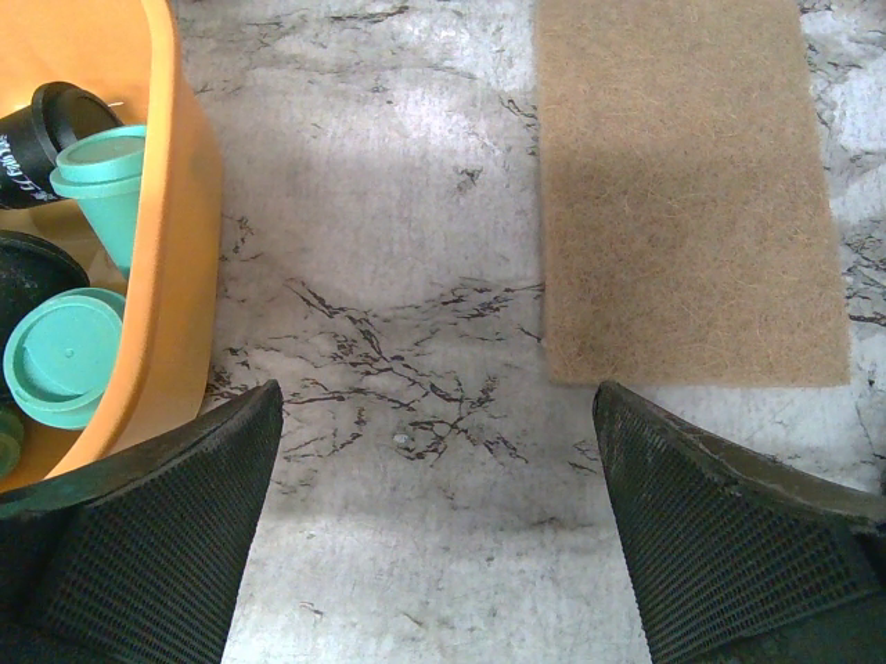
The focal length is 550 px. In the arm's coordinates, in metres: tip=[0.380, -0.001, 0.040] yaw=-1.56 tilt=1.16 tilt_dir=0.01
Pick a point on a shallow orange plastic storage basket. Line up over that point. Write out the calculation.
Shallow orange plastic storage basket: pixel (108, 47)
Where the gripper would land: (429, 414)
Offset right in the image ≈ -0.103 m
Offset up in the image ≈ 0.113 m
Image right, in the arm's axes = (cos(yaw), sin(yaw)) = (cos(-1.56), sin(-1.56)) = (0.011, -1.000)
Image up, in the arm's axes = (-sin(yaw), cos(yaw)) = (1.000, 0.011)
Move = offset right × image right + offset up × image up = -0.103 × (0.011, -1.000) + 0.113 × (1.000, 0.011) = (0.112, 0.104) m
Target = tip + move = (0.380, -0.001) + (0.112, 0.104) = (0.492, 0.103) m
Length of the move = √(0.112² + 0.104²) = 0.153 m
Already lined up (within 0.02 m)? 0.153 ≥ 0.02, so no
